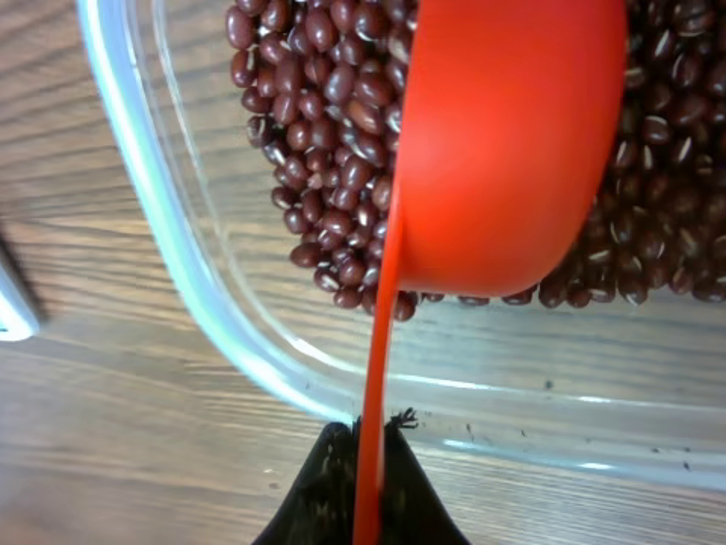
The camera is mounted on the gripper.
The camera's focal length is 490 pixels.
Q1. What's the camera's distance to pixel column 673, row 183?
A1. Close to 10.2cm.

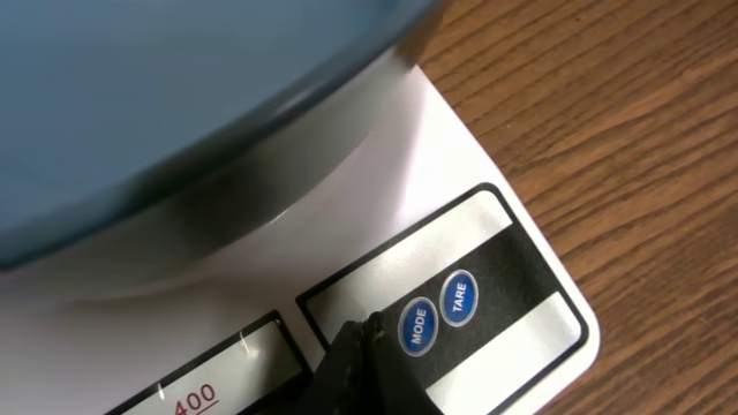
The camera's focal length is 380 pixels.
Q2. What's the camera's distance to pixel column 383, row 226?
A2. Close to 10.8cm.

